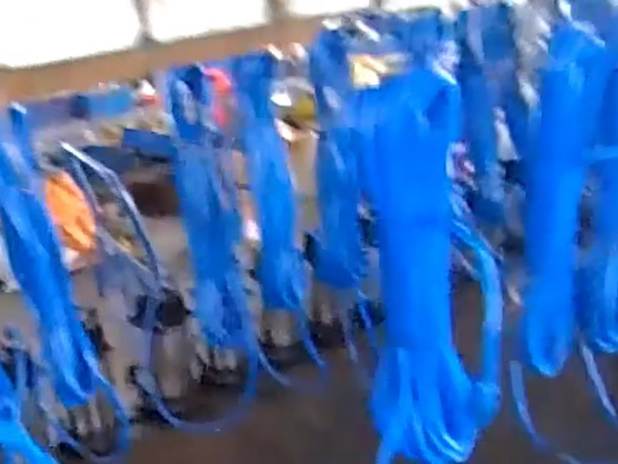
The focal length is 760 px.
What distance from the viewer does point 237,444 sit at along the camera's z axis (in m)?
1.27

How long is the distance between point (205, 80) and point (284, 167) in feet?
0.50

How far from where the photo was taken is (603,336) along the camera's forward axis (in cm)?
88.9

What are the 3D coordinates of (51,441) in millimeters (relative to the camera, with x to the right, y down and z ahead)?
(-411, 333, 1177)

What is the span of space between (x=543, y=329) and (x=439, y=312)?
0.650 ft

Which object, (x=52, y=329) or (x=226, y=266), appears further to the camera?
(x=226, y=266)

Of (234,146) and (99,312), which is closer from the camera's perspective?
(234,146)

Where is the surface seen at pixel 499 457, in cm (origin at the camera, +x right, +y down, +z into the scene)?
(29.0, 34.6, 119.4)

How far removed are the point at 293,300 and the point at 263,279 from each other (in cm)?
5.0

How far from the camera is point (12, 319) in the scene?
1.05 meters

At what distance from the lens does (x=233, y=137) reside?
36.33 inches

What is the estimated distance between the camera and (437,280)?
2.267ft

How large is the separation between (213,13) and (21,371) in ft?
2.32

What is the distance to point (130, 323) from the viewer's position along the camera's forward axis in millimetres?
1230

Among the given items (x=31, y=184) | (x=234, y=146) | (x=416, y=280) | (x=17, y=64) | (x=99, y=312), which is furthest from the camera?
(x=99, y=312)

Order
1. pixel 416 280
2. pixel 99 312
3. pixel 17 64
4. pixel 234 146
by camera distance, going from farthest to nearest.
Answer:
pixel 99 312 > pixel 234 146 > pixel 416 280 > pixel 17 64

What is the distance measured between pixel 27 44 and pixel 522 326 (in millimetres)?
592

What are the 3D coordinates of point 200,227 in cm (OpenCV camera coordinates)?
(-13.5, -0.5, 93.8)

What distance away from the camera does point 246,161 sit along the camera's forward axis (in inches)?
37.13

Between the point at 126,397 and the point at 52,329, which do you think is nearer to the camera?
the point at 52,329

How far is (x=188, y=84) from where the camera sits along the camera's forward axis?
88.1 cm

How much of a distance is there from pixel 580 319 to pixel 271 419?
1.960 ft

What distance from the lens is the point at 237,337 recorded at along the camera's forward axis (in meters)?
0.97
